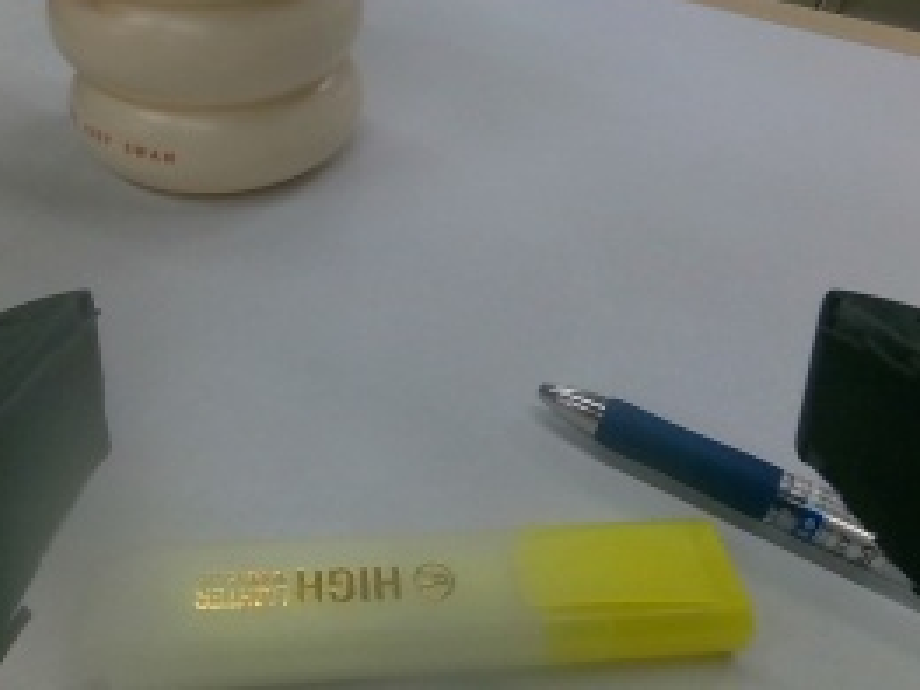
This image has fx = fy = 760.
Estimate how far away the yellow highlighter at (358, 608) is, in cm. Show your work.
Actual size ≈ 12.1 cm
Edges: (95, 626), (744, 583)
Size in the image = √((744 − 95)² + (626 − 583)²) = 650 px
Depth = focal length × actual size / size in the image = 760 × 12.1 / 650 = 14.1 cm
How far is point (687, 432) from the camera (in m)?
0.170
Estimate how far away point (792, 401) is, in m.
0.190
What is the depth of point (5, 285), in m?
0.219
